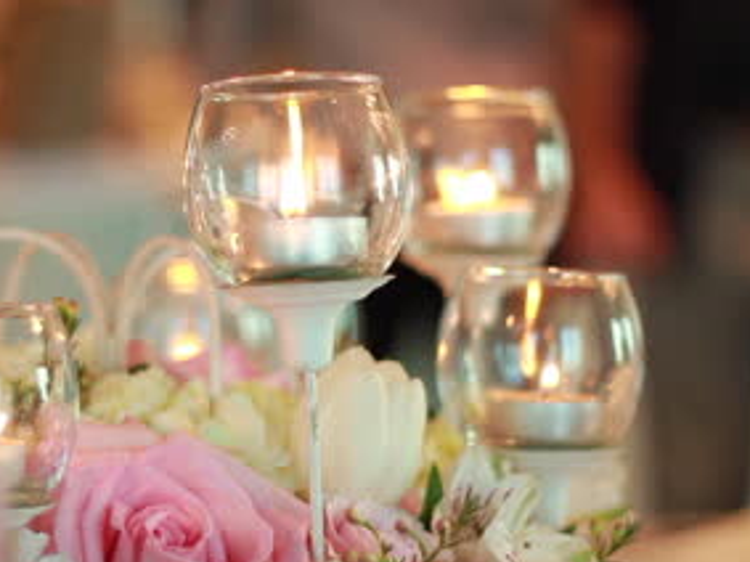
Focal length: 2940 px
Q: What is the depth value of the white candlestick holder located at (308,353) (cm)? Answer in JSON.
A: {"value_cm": 83.2}
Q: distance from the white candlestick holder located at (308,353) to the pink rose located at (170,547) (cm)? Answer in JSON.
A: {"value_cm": 7.0}
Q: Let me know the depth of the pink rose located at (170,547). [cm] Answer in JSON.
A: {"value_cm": 80.6}
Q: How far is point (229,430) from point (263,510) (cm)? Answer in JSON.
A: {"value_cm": 5.2}
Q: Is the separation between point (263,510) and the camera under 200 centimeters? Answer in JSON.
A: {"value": true}
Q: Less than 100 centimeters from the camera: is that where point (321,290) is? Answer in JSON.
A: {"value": true}
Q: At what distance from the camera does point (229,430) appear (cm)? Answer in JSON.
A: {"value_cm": 88.3}
